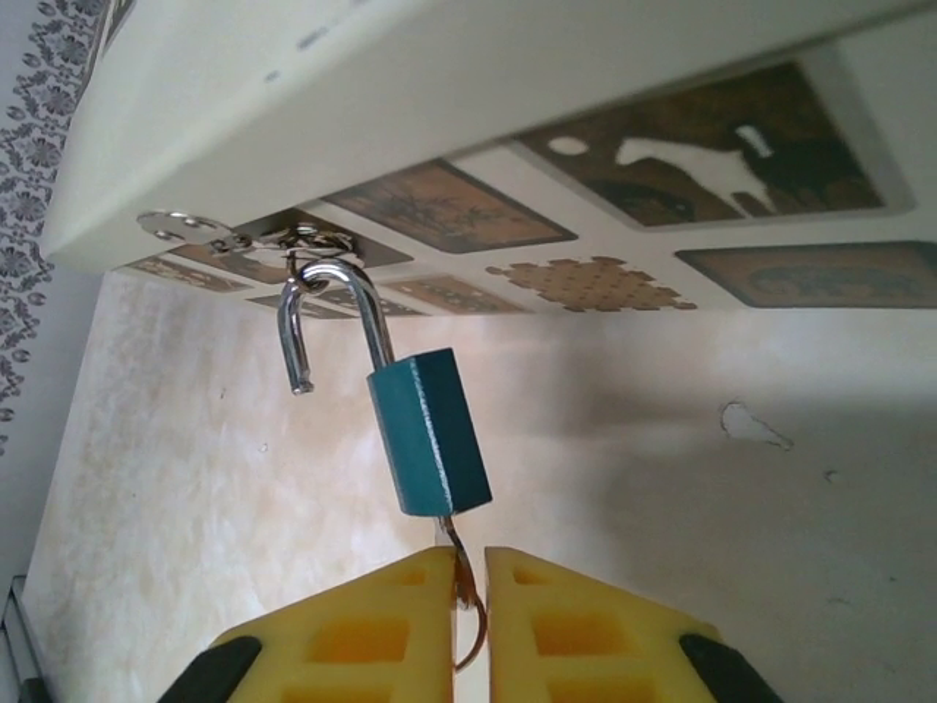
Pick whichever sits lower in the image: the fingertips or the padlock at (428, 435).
the fingertips
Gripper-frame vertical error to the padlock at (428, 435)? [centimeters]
up 2.6 cm
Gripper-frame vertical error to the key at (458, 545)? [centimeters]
up 0.6 cm
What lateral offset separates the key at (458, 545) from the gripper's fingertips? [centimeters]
left 0.2 cm
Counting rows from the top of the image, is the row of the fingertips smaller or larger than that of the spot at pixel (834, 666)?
smaller
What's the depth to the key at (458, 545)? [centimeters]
9.2 cm
